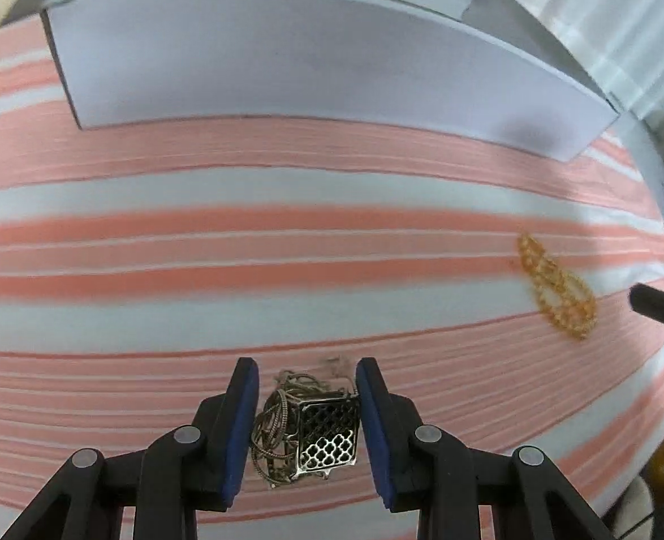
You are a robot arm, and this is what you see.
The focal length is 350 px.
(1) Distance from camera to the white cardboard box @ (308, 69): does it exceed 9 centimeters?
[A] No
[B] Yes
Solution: [B]
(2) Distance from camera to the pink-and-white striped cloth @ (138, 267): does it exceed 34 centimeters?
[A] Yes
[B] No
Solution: [B]
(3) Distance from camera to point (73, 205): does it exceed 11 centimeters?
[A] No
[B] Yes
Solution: [B]
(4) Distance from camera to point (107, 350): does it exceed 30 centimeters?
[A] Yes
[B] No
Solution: [B]
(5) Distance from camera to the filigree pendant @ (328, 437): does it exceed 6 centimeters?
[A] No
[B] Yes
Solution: [B]
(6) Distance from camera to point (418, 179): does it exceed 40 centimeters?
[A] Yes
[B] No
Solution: [B]
